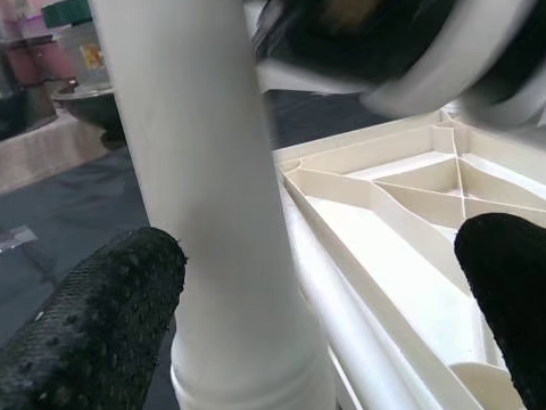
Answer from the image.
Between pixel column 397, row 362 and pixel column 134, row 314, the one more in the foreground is pixel column 134, row 314.
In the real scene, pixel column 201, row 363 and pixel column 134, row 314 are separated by 6.2 cm, point to point.
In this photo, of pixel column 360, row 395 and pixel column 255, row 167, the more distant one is pixel column 360, row 395.
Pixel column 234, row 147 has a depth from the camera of 11.3 cm.
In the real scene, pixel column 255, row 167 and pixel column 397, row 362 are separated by 17.2 cm, point to point.
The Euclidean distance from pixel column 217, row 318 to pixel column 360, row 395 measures 12.9 cm.
